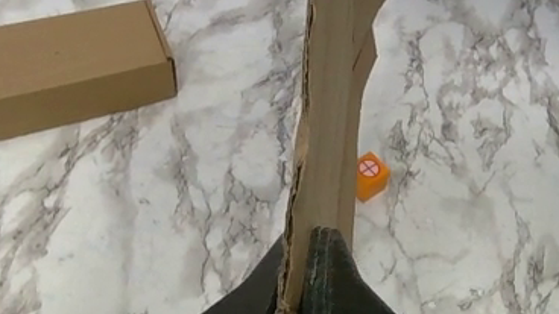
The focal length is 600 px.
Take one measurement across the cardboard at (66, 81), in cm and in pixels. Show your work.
Real span ≈ 10.4 cm
Opposite edges: (55, 17), (74, 122)
Apparent span = √((74 - 55)² + (122 - 17)²) = 107 px
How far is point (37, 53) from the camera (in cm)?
54.4
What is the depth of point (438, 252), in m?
0.532
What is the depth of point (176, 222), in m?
0.518
